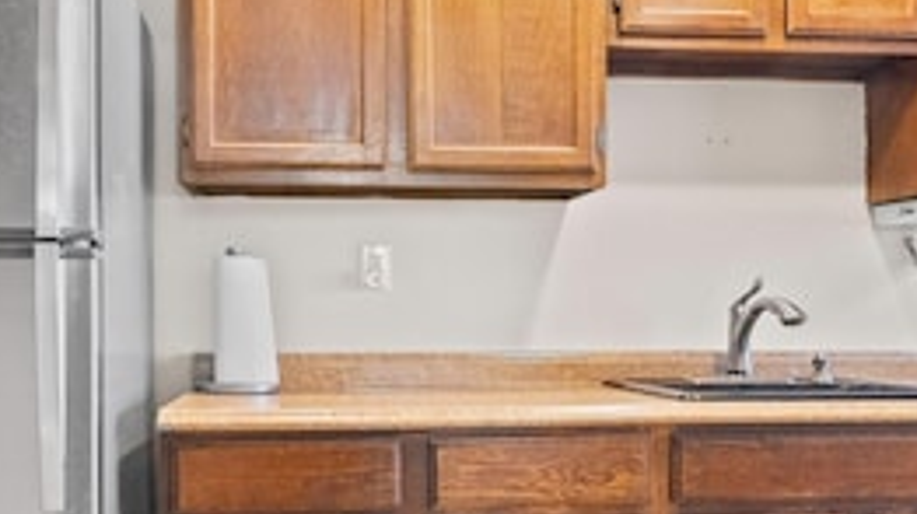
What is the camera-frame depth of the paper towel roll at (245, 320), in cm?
263.5
